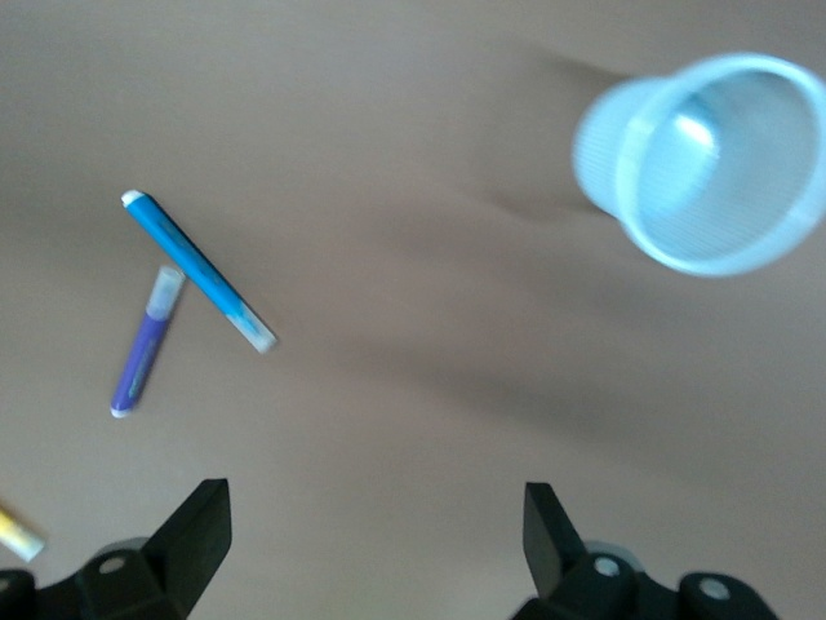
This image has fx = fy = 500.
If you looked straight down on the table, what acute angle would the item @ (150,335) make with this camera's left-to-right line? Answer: About 61°.
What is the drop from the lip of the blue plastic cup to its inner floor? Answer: About 8.4cm.
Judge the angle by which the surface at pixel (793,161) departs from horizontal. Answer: About 87°.
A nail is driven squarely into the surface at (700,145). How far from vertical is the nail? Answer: About 6°.
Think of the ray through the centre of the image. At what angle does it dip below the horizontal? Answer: About 68°.
